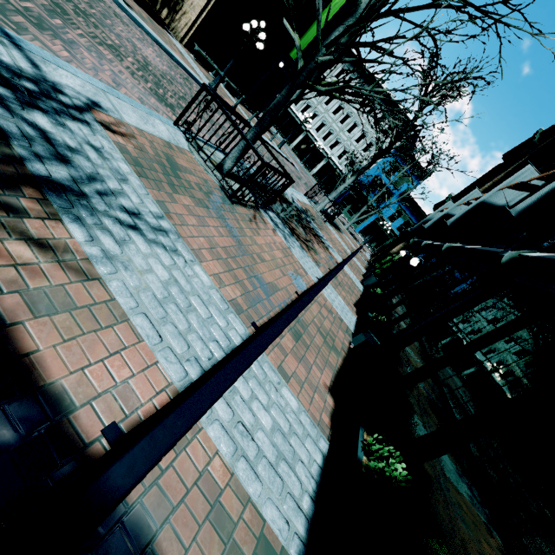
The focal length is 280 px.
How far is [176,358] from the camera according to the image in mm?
2225

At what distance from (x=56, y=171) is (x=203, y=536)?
3.02 metres

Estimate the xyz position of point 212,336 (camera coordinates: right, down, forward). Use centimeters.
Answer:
(-64, 58, 271)

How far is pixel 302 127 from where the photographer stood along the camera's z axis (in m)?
39.5

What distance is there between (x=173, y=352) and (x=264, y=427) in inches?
42.6

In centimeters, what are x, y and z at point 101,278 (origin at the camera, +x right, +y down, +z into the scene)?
(-138, 1, 218)

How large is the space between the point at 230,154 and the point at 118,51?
372 cm

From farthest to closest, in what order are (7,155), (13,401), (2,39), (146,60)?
(146,60), (2,39), (7,155), (13,401)

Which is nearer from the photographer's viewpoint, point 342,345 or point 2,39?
point 2,39

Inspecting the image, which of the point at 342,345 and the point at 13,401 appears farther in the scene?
the point at 342,345

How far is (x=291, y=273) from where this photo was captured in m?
5.86

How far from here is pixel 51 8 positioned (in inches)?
197

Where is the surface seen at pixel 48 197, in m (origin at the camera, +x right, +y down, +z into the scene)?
(-1.84, -0.64, 2.22)

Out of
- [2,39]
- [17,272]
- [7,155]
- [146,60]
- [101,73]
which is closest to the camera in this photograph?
[17,272]

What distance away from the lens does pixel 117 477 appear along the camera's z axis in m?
0.59

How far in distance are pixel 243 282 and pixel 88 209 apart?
2.01 m

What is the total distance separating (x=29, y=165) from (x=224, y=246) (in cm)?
230

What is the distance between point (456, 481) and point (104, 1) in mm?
13724

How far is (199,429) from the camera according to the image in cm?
203

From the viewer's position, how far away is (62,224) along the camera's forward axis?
7.27ft

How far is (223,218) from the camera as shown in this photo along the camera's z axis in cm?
481

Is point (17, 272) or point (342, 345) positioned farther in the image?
point (342, 345)

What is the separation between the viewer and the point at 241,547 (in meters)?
1.76
